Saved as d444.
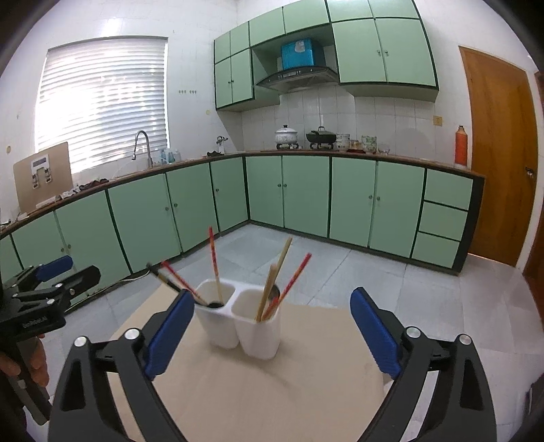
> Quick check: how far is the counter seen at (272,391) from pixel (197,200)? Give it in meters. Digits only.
1.66
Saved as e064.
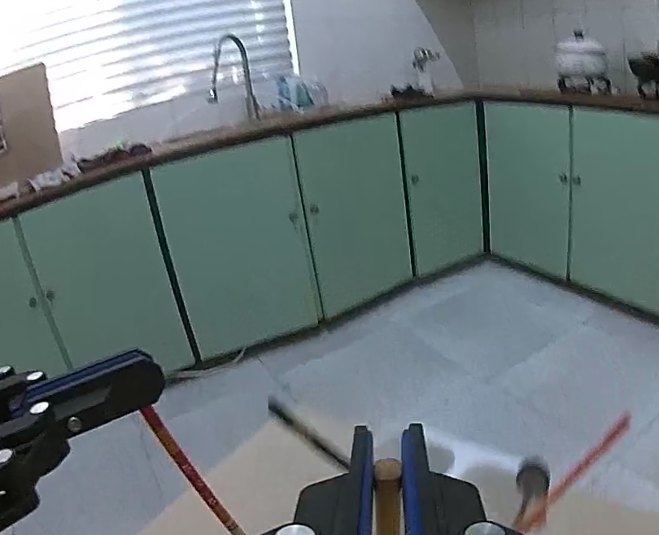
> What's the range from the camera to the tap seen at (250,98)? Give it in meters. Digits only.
1.94
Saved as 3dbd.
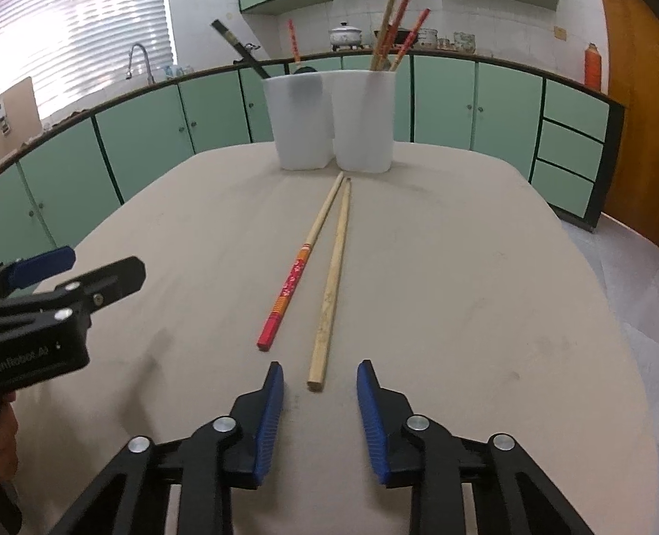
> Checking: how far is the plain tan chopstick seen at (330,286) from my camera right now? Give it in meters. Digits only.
0.18
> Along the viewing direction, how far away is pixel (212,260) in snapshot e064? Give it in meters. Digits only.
1.63
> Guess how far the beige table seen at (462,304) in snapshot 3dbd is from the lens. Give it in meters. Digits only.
0.16
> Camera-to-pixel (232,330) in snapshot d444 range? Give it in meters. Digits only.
0.33
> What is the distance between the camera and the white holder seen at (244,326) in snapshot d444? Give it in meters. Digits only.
0.29
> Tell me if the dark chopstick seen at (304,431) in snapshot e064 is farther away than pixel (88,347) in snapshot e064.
no
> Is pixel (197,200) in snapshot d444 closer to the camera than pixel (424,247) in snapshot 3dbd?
no
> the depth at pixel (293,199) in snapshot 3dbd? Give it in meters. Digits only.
0.29
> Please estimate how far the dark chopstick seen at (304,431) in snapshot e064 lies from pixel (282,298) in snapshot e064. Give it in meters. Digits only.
1.43
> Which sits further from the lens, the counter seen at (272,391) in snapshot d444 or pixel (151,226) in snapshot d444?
pixel (151,226) in snapshot d444
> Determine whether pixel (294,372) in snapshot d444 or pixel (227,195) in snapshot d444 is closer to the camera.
pixel (294,372) in snapshot d444
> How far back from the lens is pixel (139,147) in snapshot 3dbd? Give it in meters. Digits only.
1.17
